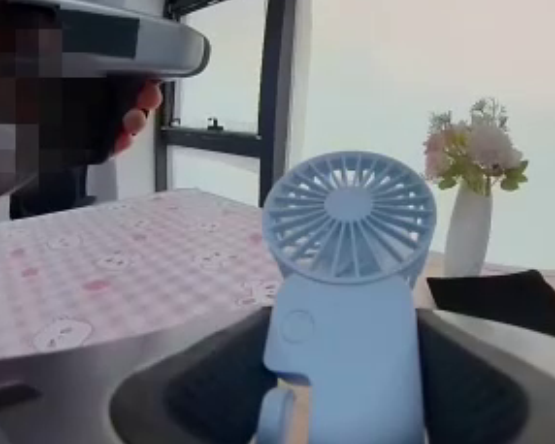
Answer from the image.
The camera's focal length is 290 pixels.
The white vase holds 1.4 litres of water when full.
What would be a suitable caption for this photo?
Portable fan between gripper jaws by a window
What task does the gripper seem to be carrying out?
Gripping a handheld fan
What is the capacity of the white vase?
1.4 litres
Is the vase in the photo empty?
No, it has flowers in it.
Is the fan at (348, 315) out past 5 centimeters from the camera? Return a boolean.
True
